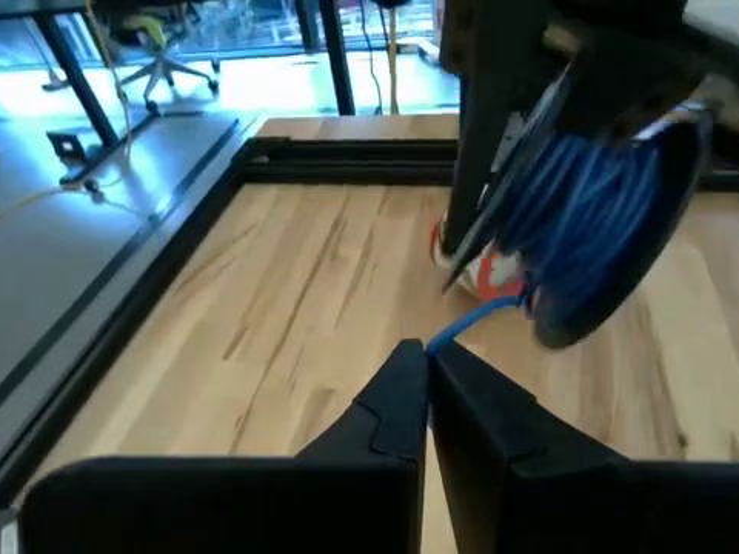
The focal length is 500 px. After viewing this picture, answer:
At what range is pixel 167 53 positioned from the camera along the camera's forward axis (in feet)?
9.937

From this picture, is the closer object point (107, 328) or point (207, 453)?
point (207, 453)

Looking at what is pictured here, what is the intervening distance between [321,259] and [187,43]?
3.231m

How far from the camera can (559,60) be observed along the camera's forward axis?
155 mm

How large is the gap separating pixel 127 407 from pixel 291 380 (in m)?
0.133

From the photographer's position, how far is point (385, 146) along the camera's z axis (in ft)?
2.007

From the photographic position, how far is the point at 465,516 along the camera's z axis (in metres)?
0.075

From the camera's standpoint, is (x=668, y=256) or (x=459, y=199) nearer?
(x=459, y=199)

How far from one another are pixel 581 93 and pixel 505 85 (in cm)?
2.3

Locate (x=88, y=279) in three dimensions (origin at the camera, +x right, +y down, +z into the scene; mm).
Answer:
(-1065, 9, 1881)

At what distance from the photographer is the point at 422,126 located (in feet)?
2.141

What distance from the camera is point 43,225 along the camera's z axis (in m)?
2.214

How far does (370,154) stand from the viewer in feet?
2.020

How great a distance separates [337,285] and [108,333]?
205 millimetres

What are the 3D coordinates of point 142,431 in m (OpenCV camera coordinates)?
(-0.172, 0.117, 0.374)

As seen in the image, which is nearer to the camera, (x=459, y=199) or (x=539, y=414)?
(x=539, y=414)

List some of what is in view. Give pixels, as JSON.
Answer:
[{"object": "thin blue cord", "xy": [459, 323]}]

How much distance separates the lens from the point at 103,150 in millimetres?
2628
